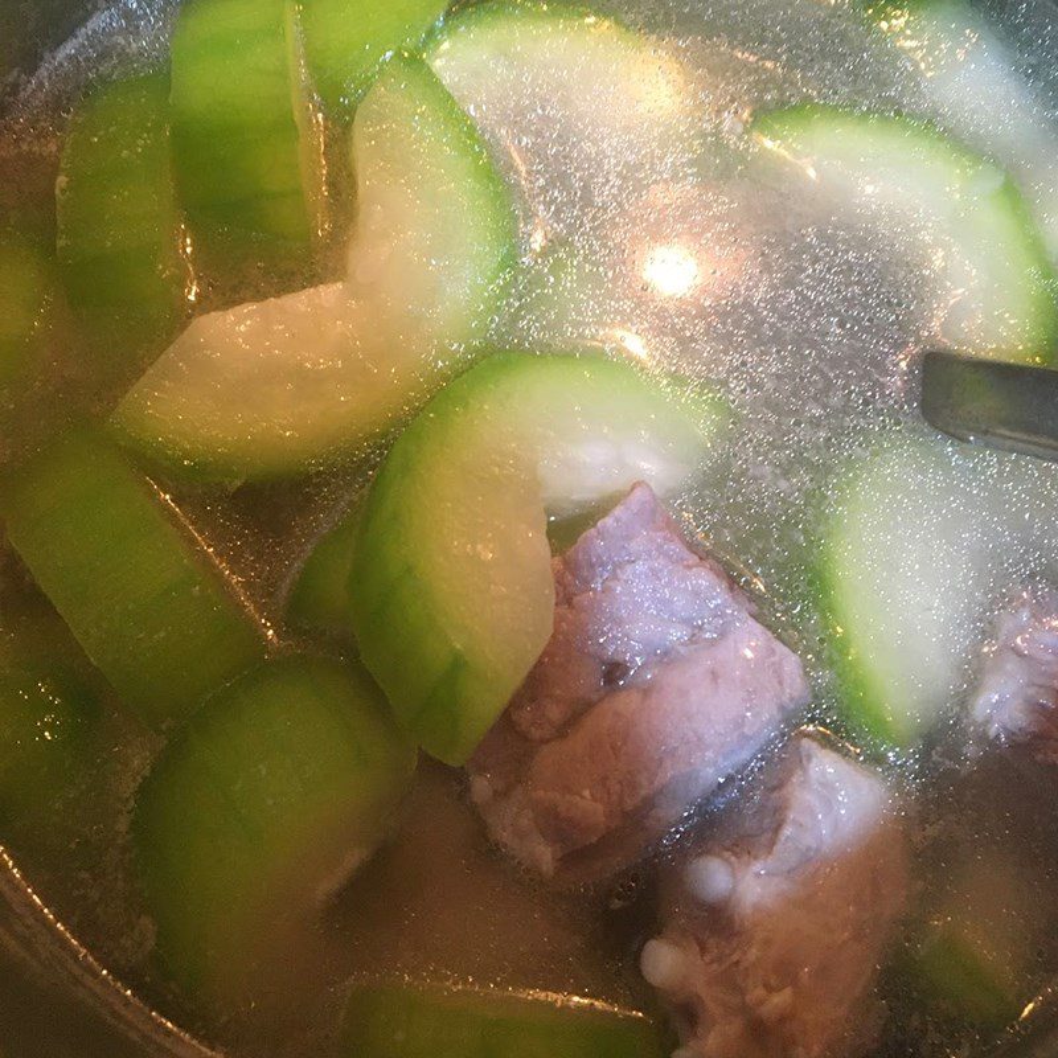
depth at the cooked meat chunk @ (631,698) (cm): 18.7
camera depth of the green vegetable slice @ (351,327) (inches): 7.9
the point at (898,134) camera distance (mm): 220
